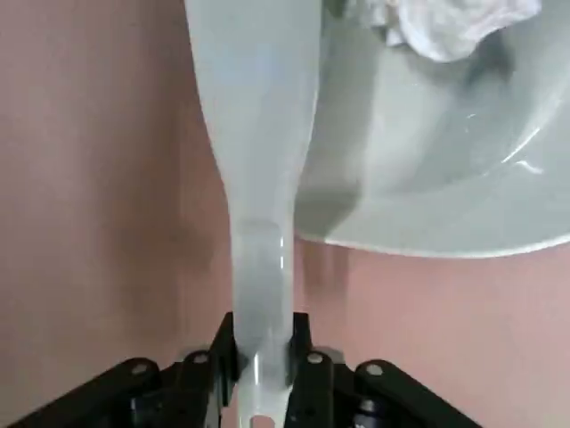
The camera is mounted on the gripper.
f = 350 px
point <289, 352> camera range: 13.5 centimetres.
point <52, 291> camera range: 19.6 centimetres.
point <423, 236> camera range: 17.7 centimetres.
point <412, 297> camera range: 21.8 centimetres.
point <426, 216> camera range: 18.1 centimetres.
